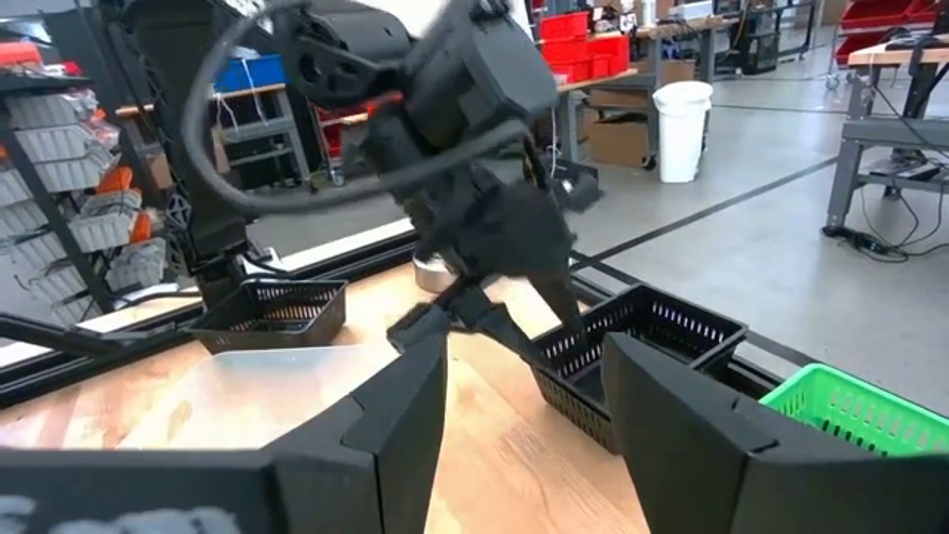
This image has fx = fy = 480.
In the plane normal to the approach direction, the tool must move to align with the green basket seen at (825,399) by 23.2 centimeters to the right and 14.6 centimeters down.
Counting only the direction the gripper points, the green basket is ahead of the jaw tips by 18.4 centimeters.
